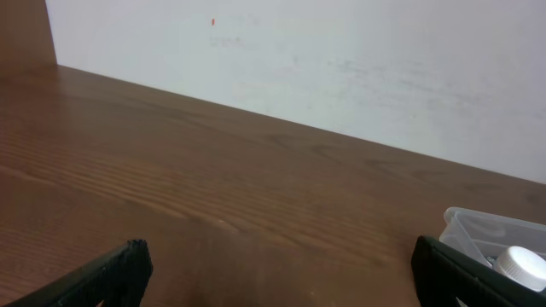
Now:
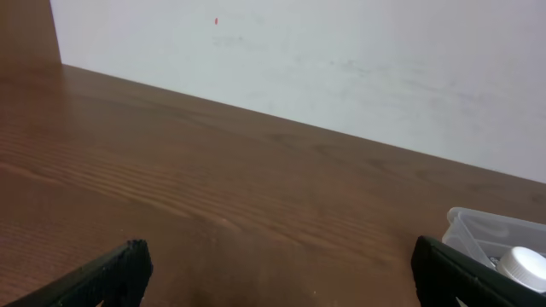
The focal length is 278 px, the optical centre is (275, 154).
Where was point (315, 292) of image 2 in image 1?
[312, 293]
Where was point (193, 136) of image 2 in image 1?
[190, 137]
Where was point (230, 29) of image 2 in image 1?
[227, 30]
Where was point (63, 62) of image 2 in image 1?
[59, 63]
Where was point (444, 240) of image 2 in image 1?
[441, 240]
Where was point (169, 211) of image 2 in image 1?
[165, 213]
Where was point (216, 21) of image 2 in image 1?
[213, 22]
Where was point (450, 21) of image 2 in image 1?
[445, 22]
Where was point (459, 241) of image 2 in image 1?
[456, 241]
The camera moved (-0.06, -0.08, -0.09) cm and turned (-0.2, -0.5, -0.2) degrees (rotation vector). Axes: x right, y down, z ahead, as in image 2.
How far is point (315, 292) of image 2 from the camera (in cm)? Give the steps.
In image 1: (312, 293)
Lens distortion: small
Corrected for the turn = (312, 293) rotated by (0.2, 0.5, 0.2) degrees = (314, 292)
Disparity in x = 314 - 315 = -1 px, too small to triangulate
Estimated depth ≈ 27.6 cm
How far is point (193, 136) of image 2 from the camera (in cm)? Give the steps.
In image 1: (190, 137)
Lens distortion: small
Corrected for the turn = (190, 137) rotated by (0.2, 0.5, 0.2) degrees = (193, 136)
Disparity in x = 193 - 193 = 0 px, too small to triangulate
Estimated depth ≈ 47.9 cm
